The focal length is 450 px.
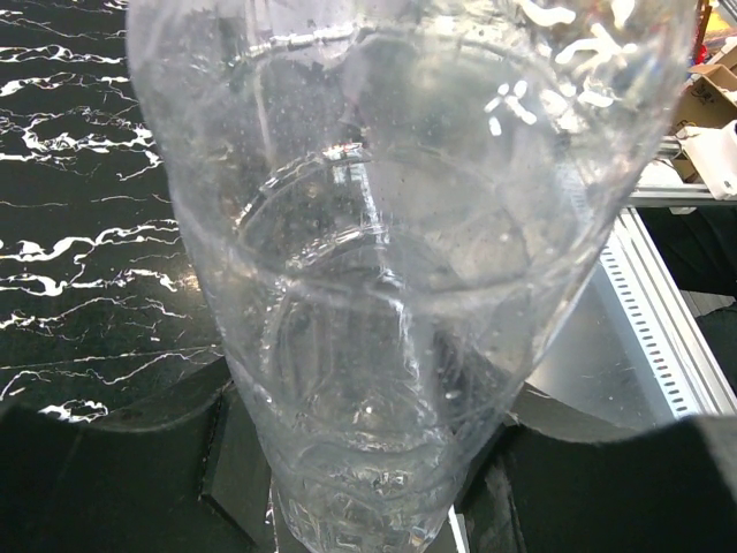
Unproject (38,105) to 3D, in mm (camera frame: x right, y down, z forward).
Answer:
(-381, -201, 510)

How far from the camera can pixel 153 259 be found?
1.536ft

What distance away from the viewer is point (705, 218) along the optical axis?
93.3 centimetres

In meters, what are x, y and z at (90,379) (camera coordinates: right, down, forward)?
(-0.253, 0.089, 0.401)

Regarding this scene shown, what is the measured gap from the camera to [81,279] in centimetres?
43.8

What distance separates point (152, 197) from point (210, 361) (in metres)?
0.20

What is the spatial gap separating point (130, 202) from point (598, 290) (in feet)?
2.02

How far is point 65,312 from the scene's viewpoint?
0.42 m

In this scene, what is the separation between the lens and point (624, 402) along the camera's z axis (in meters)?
0.56

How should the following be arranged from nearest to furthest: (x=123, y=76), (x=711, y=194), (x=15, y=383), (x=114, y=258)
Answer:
(x=15, y=383), (x=114, y=258), (x=123, y=76), (x=711, y=194)

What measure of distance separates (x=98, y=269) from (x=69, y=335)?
72 mm

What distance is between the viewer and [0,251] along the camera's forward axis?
42.7cm

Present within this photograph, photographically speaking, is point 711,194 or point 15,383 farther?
point 711,194

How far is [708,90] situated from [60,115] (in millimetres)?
2246

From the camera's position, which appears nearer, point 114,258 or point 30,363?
point 30,363

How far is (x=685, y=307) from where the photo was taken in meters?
0.67

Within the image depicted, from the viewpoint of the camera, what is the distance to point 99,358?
1.347ft

